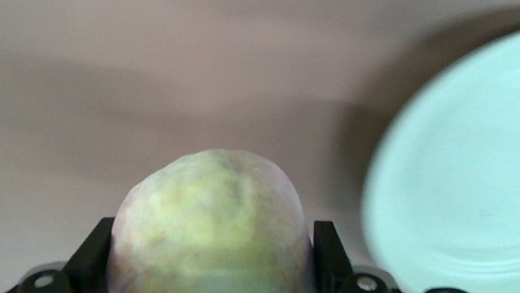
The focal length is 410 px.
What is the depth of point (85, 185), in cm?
27.4
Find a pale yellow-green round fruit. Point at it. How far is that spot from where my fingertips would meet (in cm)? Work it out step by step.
Where the fingertips would meet: at (220, 236), depth ≈ 16.4 cm
Pale yellow-green round fruit: at (210, 255), depth ≈ 11.5 cm
Ahead = object depth − fingertip depth = 11.5 − 16.4 = -4.9 cm
Right of the fingertips ≈ 0.0 cm
Down from the fingertips ≈ -1.2 cm
Distance = √(ahead² + right² + down²) = √((-4.9)² + 0.0² + (-1.2)²) = 5.0 cm
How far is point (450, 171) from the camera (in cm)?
27.1
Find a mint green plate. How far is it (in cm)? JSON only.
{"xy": [474, 195], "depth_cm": 28.0}
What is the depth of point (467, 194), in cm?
28.0
